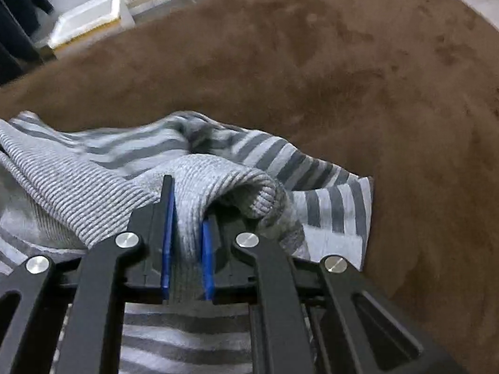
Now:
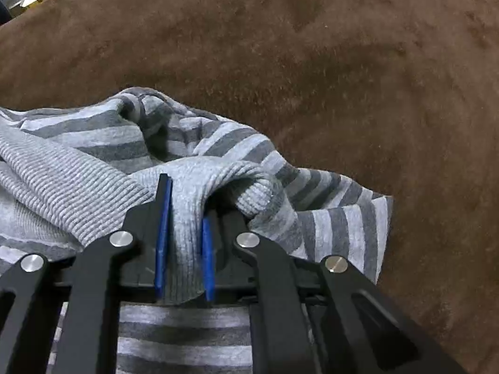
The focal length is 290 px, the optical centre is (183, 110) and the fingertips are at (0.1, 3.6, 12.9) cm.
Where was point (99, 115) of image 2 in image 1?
[155, 132]
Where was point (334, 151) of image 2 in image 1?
[328, 149]
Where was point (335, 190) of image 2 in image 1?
[330, 174]
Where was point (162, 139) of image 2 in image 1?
[206, 148]
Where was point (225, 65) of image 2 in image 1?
[246, 94]
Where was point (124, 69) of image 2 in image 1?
[169, 99]
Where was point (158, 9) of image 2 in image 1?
[192, 52]
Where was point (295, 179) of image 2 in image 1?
[301, 166]
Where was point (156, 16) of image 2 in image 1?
[190, 58]
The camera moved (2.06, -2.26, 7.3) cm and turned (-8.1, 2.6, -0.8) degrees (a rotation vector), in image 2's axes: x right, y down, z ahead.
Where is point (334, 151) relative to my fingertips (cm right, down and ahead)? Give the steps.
In image 1: (328, 149)
Lens distortion: large, but it mostly cancels out here
Without the rotation = (328, 149) rotated by (8.1, -2.6, 0.8) degrees = (310, 109)
Parallax in y = 109 - 151 = -42 px
Pixels from centre = 109 - 110 = -1 px
Depth = (focal length * move down - pixels from centre * move ahead) / parallax = (290 * (-2.26) - (-1) * 7.3) / (-42) = (-655.4 - (-7.3)) / (-42) = -648.1 / (-42) = 15.4 cm
Right of the camera ~ 9.0 cm
Down from the camera ~ 2.4 cm
From the fingertips = (right, down, depth) - fingertips = (9.0, 2.4, 15.4) - (0.1, 3.6, 12.9) = (8.9, -1.2, 2.5) cm
If I closed now, would that point be between the fingertips? no
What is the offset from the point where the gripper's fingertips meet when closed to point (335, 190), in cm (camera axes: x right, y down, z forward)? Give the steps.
In image 1: (330, 174)
Lens distortion: large, but it mostly cancels out here
Without the rotation = (330, 174) rotated by (8.1, -2.6, 0.8) degrees = (310, 133)
Parallax in y = 133 - 190 = -57 px
Pixels from centre = 133 - 110 = 23 px
Depth = (focal length * move down - pixels from centre * move ahead) / parallax = (290 * (-2.26) - 23 * 7.3) / (-57) = (-655.4 - 167.9) / (-57) = -823.3 / (-57) = 14.4 cm
Right of the camera ~ 8.7 cm
Down from the camera ~ 4.5 cm
From the fingertips = (right, down, depth) - fingertips = (8.7, 4.5, 14.4) - (0.1, 3.6, 12.9) = (8.6, 0.9, 1.5) cm
If I closed now, would that point be between the fingertips? no
